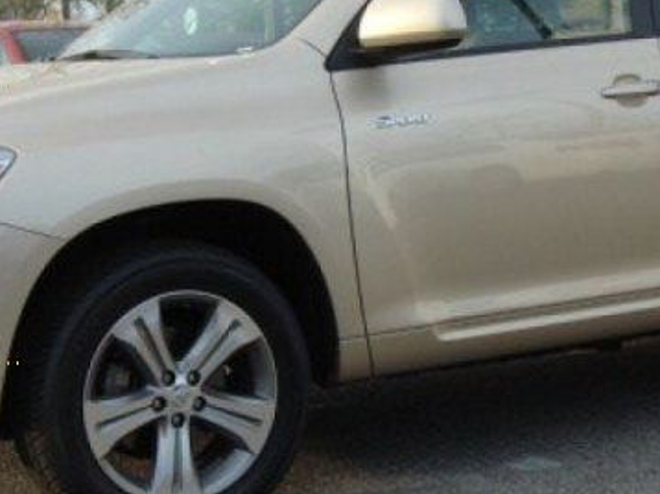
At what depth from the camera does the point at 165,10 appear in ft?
17.7

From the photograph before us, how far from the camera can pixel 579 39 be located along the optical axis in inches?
196

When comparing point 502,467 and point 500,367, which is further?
point 500,367

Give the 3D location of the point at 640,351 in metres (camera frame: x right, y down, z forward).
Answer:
(1.30, 0.44, 6.67)

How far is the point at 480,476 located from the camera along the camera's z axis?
4.83 meters

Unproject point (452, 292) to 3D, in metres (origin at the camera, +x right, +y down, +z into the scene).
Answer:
(0.36, 0.13, 4.69)

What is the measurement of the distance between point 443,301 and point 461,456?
659 mm

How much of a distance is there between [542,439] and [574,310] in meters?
0.57

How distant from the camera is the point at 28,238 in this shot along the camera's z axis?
407 centimetres

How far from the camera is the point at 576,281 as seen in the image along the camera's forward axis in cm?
491

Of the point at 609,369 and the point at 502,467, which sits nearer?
the point at 502,467

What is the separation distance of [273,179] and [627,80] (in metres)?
1.28

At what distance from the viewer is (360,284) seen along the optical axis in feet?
14.9

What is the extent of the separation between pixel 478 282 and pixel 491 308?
93mm

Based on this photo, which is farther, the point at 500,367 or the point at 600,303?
the point at 500,367

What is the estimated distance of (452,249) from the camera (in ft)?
15.3

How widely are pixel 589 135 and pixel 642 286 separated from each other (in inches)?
21.1

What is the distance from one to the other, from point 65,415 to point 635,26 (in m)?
2.22

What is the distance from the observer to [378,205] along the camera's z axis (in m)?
4.53

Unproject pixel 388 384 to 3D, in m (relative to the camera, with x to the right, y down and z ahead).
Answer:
(0.23, 0.54, 6.28)

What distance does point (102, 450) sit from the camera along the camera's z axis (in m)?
4.19
